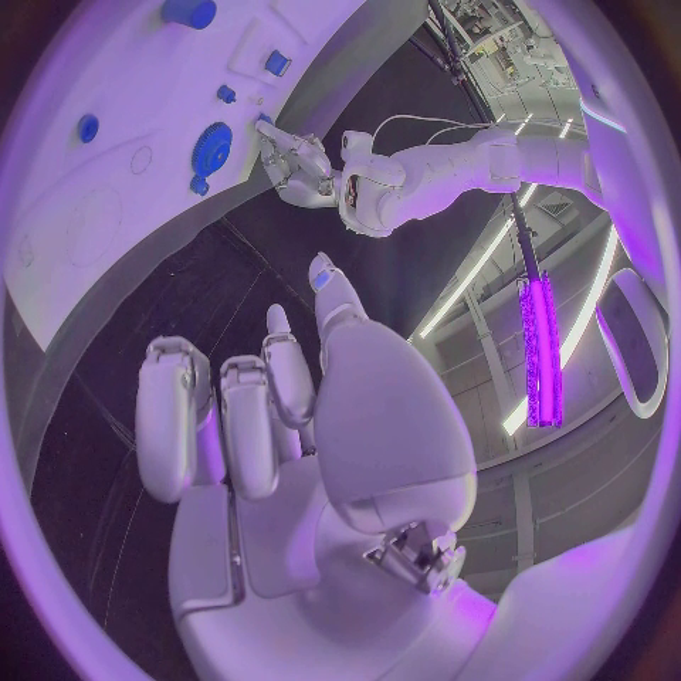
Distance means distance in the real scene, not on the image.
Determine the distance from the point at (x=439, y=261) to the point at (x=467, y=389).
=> I get 192.3 cm.
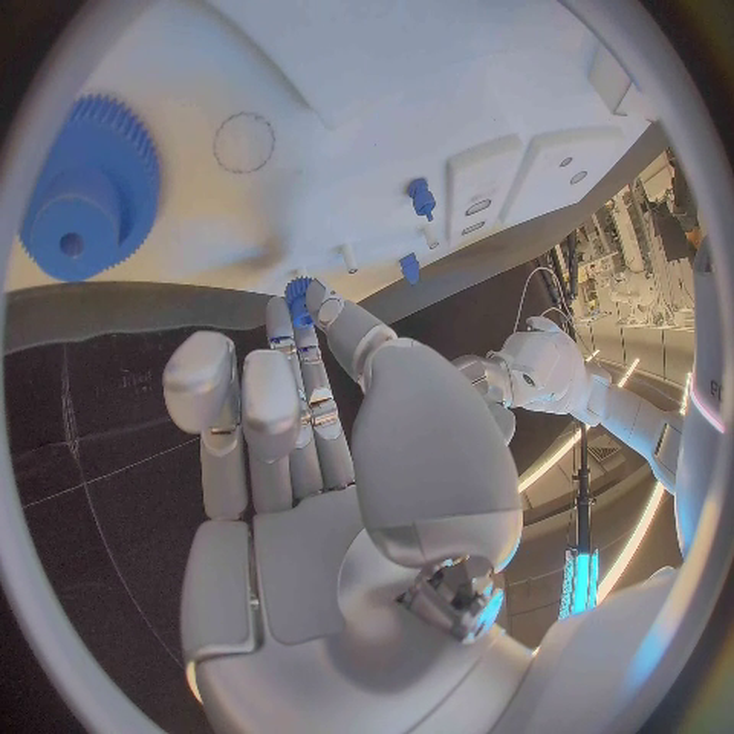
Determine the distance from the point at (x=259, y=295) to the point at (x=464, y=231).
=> I get 20.5 cm.
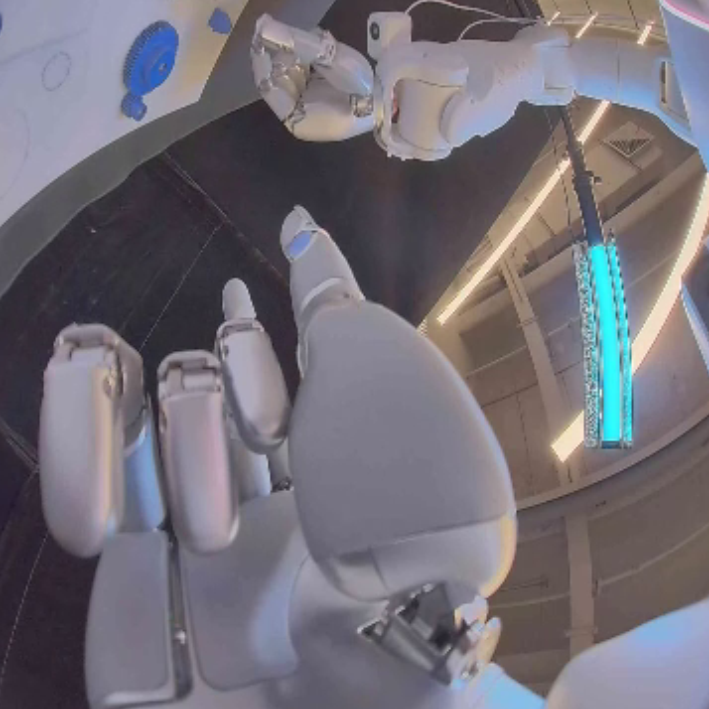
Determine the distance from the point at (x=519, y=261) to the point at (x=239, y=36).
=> I get 327.9 cm.
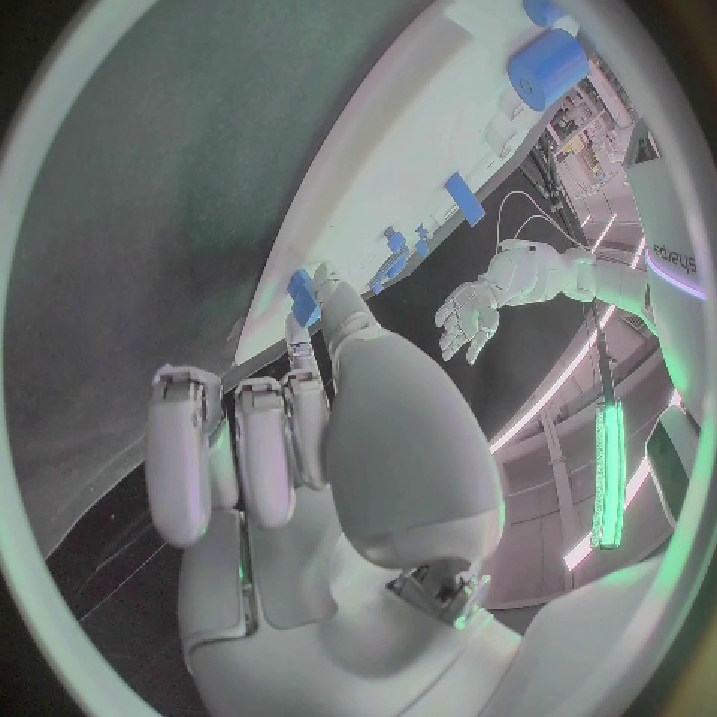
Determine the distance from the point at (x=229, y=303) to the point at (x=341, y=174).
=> I get 8.2 cm.
